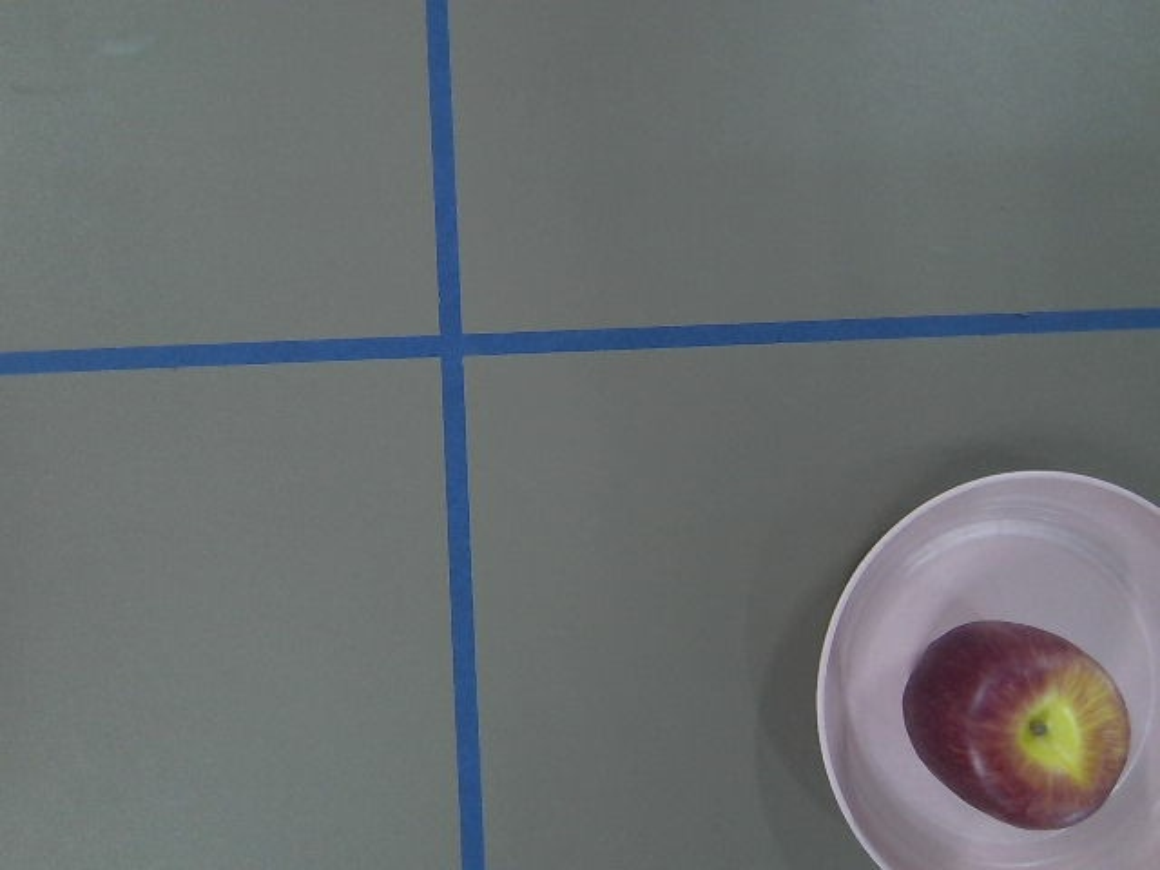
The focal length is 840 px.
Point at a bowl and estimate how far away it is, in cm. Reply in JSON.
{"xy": [1053, 551], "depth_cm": 38.4}
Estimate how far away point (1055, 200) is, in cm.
39.9
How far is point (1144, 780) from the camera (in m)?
0.38
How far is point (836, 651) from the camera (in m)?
0.37
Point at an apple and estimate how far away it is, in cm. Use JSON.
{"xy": [1012, 715], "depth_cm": 31.9}
